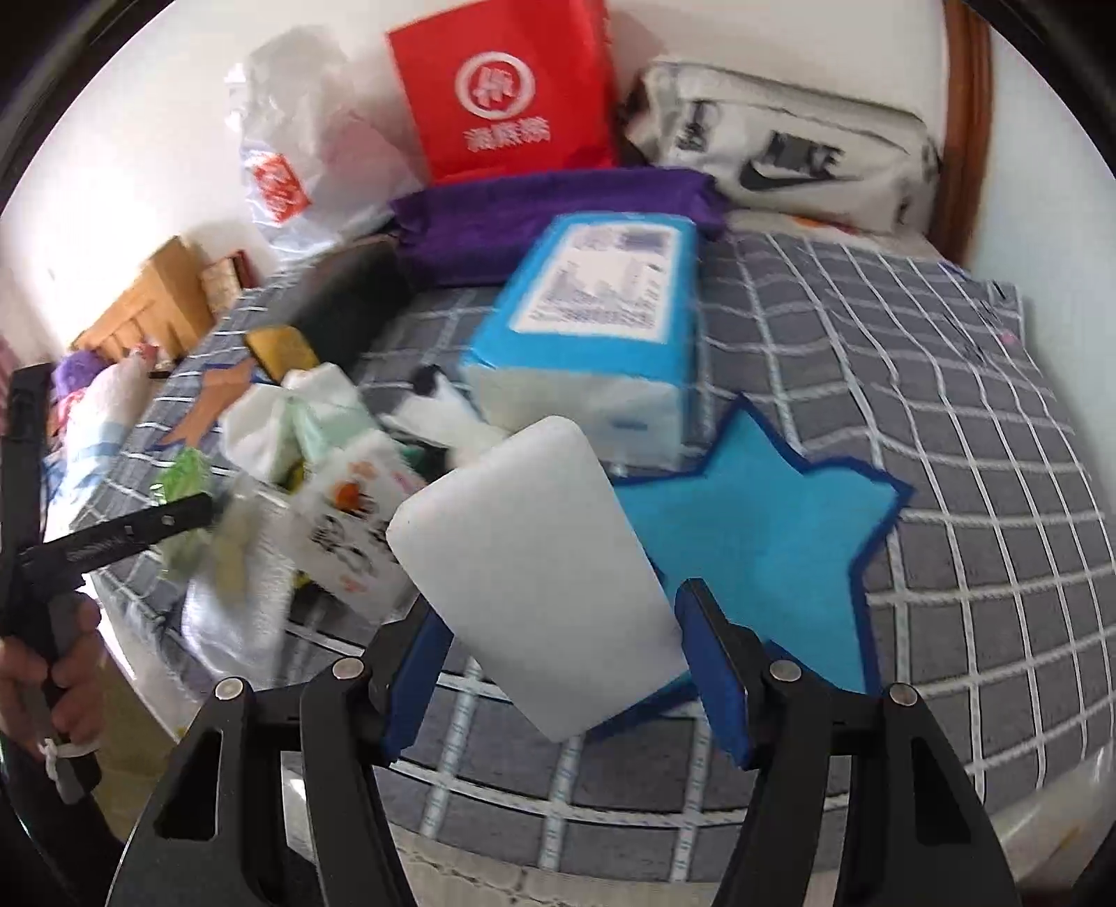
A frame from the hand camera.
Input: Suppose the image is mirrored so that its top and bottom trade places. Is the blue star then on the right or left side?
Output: right
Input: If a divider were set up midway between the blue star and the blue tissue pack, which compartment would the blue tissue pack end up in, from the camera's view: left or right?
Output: left
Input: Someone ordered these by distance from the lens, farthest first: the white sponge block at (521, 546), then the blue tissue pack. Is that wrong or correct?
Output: wrong
